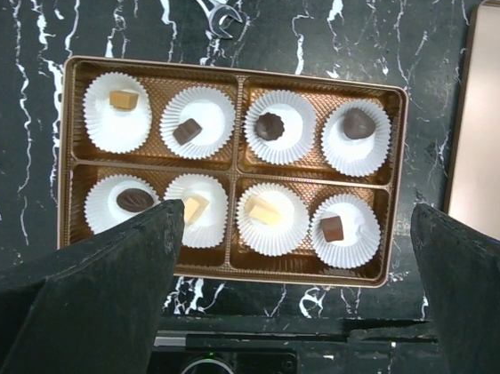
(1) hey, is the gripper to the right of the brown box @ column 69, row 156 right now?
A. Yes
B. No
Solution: A
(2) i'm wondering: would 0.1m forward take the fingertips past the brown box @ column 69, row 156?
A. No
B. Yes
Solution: A
